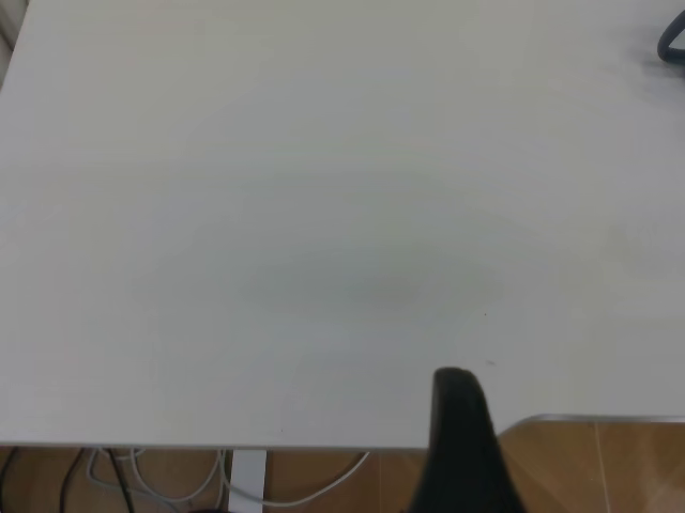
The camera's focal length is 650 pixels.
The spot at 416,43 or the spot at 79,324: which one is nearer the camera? It's the spot at 79,324.
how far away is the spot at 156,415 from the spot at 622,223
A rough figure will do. ~0.38 m
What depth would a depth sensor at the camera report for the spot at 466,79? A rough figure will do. 0.58 m or so.
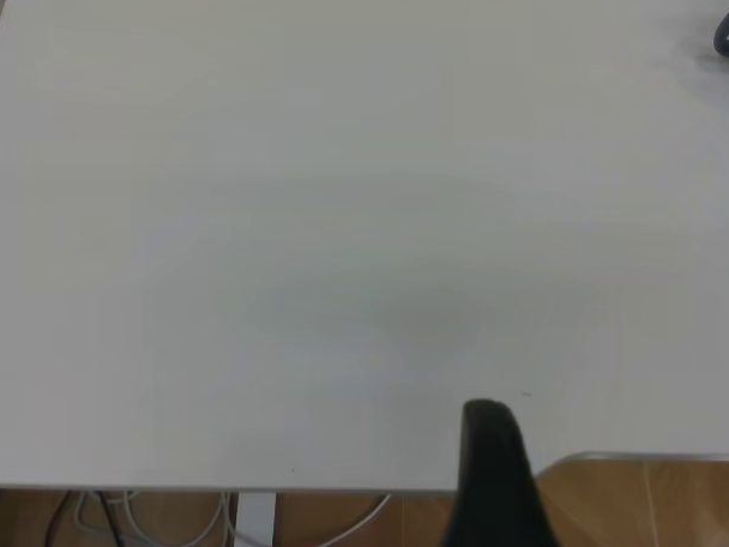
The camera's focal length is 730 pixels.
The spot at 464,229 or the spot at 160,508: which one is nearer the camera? It's the spot at 464,229.
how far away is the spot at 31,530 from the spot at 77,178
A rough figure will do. ~0.93 m
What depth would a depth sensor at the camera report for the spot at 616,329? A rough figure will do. 0.49 m or so.
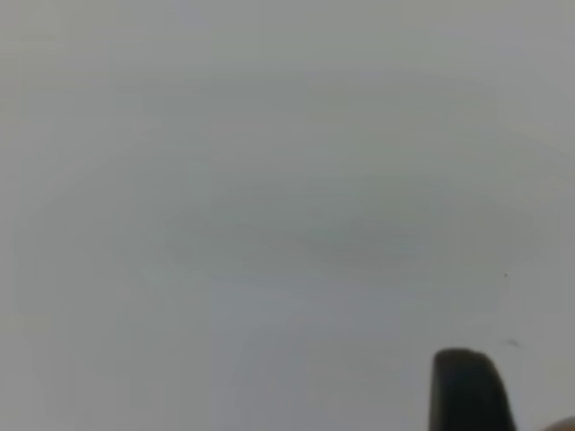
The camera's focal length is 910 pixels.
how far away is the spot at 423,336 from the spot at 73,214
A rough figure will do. ~0.20 m
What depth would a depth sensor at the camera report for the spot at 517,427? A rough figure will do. 0.45 m or so.
